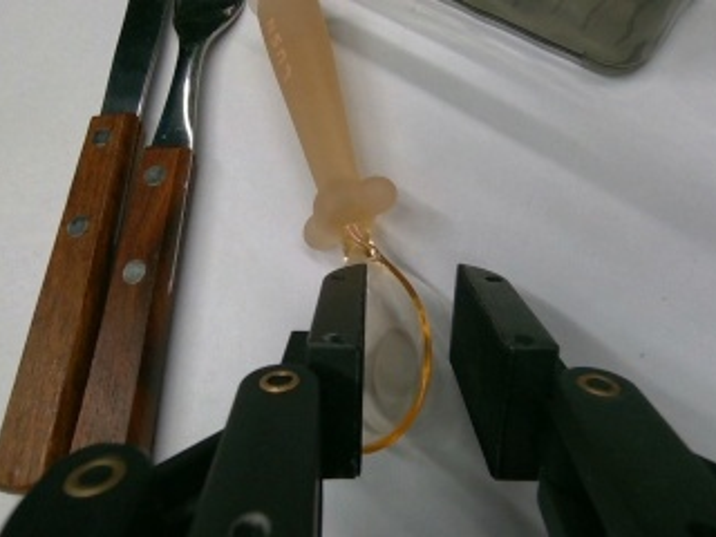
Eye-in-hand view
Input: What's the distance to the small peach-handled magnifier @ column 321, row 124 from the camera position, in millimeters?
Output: 112 mm
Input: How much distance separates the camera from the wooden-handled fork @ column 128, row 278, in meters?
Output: 0.116 m
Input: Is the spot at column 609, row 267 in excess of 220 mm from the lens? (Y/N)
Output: N
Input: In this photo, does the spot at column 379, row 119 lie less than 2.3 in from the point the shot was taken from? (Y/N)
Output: N
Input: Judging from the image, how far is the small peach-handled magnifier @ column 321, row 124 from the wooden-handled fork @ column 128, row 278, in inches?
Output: 2.3 in
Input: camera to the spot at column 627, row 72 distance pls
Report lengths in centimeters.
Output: 12.9 cm
